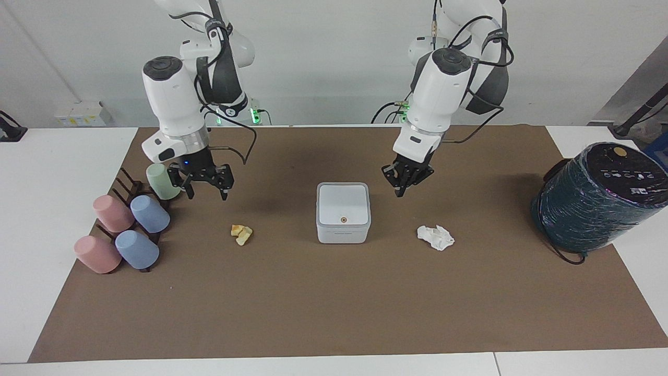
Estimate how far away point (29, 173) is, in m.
1.084
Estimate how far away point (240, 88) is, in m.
0.704
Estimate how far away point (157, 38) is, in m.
1.565
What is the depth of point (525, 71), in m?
1.827
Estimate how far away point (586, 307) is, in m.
0.865
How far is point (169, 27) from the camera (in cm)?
153.7
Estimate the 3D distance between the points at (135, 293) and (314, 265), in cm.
48.3
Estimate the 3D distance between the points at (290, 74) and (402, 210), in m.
1.120
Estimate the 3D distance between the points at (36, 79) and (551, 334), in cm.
252.7
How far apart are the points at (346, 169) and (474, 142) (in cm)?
50.4
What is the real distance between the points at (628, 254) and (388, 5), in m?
1.335
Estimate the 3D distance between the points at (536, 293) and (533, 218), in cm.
24.1
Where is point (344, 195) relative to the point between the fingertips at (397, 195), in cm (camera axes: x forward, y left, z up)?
10.2, 13.2, -0.4
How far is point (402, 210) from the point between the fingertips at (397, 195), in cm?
23.6
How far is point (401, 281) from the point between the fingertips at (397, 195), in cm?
25.9
